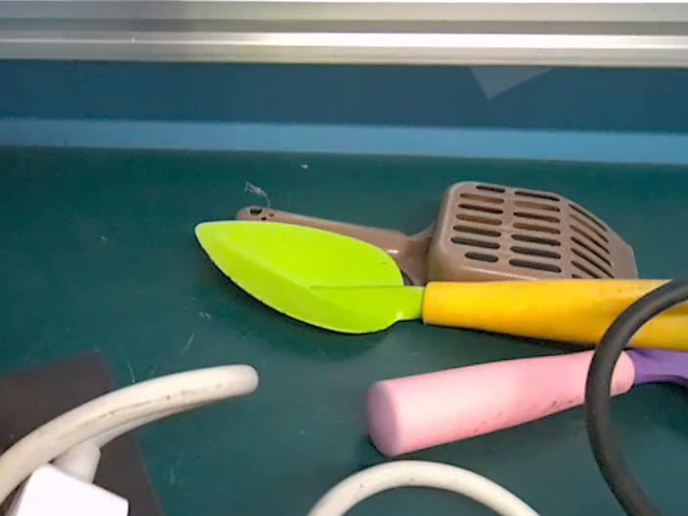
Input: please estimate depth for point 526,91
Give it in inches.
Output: About 16.6 inches
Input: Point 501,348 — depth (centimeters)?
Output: About 28.2 centimeters
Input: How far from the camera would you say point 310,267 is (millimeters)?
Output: About 286 millimeters
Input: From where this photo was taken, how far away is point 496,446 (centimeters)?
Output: About 24.1 centimeters
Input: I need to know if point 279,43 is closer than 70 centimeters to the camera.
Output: Yep
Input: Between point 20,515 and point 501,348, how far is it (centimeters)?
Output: About 20.7 centimeters
